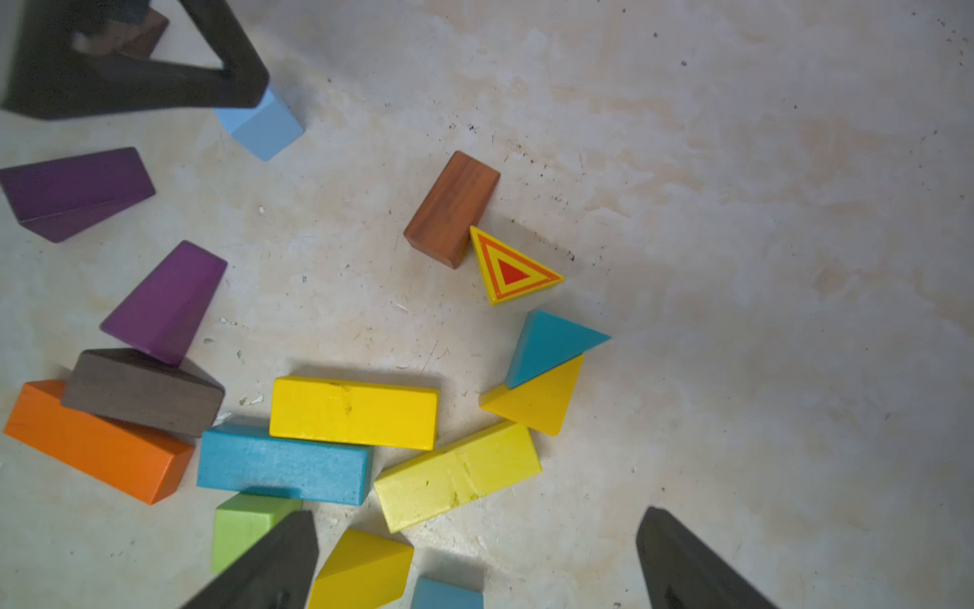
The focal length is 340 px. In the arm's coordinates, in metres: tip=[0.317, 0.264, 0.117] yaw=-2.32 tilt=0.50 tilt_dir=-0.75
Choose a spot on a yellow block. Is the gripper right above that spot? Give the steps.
Yellow block: pixel (492, 460)
Going straight down, the gripper lands at: (482, 428)
Gap right in the image ≈ 0.007 m
Gap up in the image ≈ -0.014 m
Image right, in the arm's axes = (cos(yaw), sin(yaw)) = (cos(-2.32), sin(-2.32)) = (-0.681, -0.732)
Image up, in the arm's axes = (-sin(yaw), cos(yaw)) = (0.732, -0.681)
Move = gap right × image right + gap up × image up = 0.007 × (-0.681, -0.732) + (-0.014) × (0.732, -0.681) = (-0.015, 0.004) m
New position = tip + move = (0.317, 0.264) + (-0.015, 0.004) = (0.302, 0.268) m
Distance to move = √((-0.015)² + 0.004²) = 0.016 m
Lined up (within 0.02 m)? 0.016 < 0.02, so yes
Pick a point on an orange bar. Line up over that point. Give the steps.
Orange bar: pixel (130, 455)
Going straight down, the gripper lands at: (482, 428)
Gap right in the image ≈ -0.189 m
Gap up in the image ≈ -0.014 m
Image right, in the arm's axes = (cos(yaw), sin(yaw)) = (cos(-2.32), sin(-2.32)) = (-0.681, -0.732)
Image up, in the arm's axes = (-sin(yaw), cos(yaw)) = (0.732, -0.681)
Move = gap right × image right + gap up × image up = -0.189 × (-0.681, -0.732) + (-0.014) × (0.732, -0.681) = (0.118, 0.148) m
New position = tip + move = (0.317, 0.264) + (0.118, 0.148) = (0.435, 0.412) m
Distance to move = √(0.118² + 0.148²) = 0.189 m
Lined up before the move (within 0.02 m)? 0.189 ≥ 0.02, so no
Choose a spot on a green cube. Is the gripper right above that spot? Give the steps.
Green cube: pixel (248, 514)
Going straight down, the gripper lands at: (482, 428)
Gap right in the image ≈ -0.115 m
Gap up in the image ≈ -0.036 m
Image right, in the arm's axes = (cos(yaw), sin(yaw)) = (cos(-2.32), sin(-2.32)) = (-0.681, -0.732)
Image up, in the arm's axes = (-sin(yaw), cos(yaw)) = (0.732, -0.681)
Move = gap right × image right + gap up × image up = -0.115 × (-0.681, -0.732) + (-0.036) × (0.732, -0.681) = (0.052, 0.109) m
New position = tip + move = (0.317, 0.264) + (0.052, 0.109) = (0.369, 0.373) m
Distance to move = √(0.052² + 0.109²) = 0.121 m
Lined up (within 0.02 m)? 0.121 ≥ 0.02, so no
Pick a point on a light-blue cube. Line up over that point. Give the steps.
Light-blue cube: pixel (265, 128)
Going straight down, the gripper lands at: (482, 428)
Gap right in the image ≈ -0.119 m
Gap up in the image ≈ 0.151 m
Image right, in the arm's axes = (cos(yaw), sin(yaw)) = (cos(-2.32), sin(-2.32)) = (-0.681, -0.732)
Image up, in the arm's axes = (-sin(yaw), cos(yaw)) = (0.732, -0.681)
Move = gap right × image right + gap up × image up = -0.119 × (-0.681, -0.732) + 0.151 × (0.732, -0.681) = (0.192, -0.016) m
New position = tip + move = (0.317, 0.264) + (0.192, -0.016) = (0.509, 0.248) m
Distance to move = √(0.192² + (-0.016)²) = 0.193 m
Lined up before the move (within 0.02 m)? 0.193 ≥ 0.02, so no
